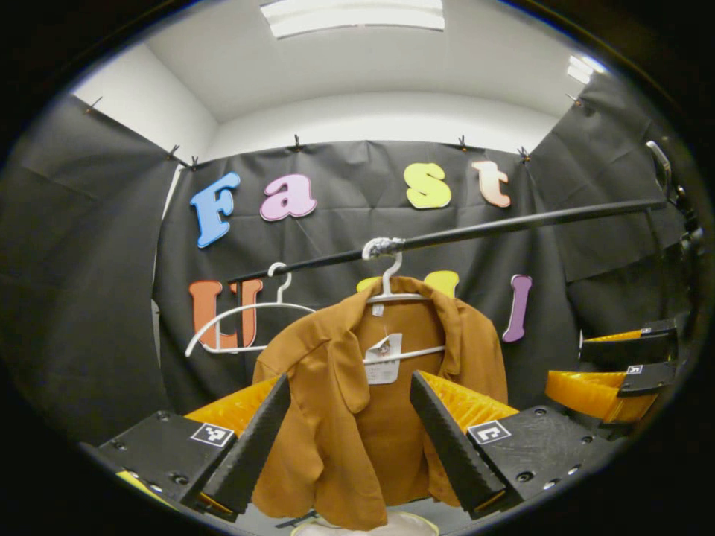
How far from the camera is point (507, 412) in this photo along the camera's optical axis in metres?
0.074

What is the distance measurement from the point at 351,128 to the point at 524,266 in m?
1.468

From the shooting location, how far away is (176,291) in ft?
2.269

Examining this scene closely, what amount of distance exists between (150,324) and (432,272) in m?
0.996

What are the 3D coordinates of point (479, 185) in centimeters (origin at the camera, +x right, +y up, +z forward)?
(49.0, 37.7, 81.6)

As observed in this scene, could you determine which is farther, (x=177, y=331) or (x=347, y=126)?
(x=347, y=126)

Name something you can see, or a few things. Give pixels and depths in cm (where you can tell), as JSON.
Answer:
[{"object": "empty white hanger", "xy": [233, 320]}, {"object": "black rail", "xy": [509, 222], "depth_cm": 22.4}, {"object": "brown shirt", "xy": [364, 402], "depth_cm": 25.3}]

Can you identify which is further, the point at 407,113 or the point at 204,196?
the point at 407,113

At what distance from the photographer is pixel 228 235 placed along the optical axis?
76.1 centimetres

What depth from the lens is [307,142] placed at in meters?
0.914

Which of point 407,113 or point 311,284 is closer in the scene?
point 311,284

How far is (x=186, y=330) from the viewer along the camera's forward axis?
0.672 meters

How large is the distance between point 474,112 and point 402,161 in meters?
1.469

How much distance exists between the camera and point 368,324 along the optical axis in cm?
29.4

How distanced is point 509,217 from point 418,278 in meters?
0.492

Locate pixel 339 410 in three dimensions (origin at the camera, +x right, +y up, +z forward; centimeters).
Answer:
(-2.1, -19.4, 23.8)

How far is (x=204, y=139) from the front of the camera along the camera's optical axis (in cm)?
139.5

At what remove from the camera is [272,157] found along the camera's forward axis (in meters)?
0.859
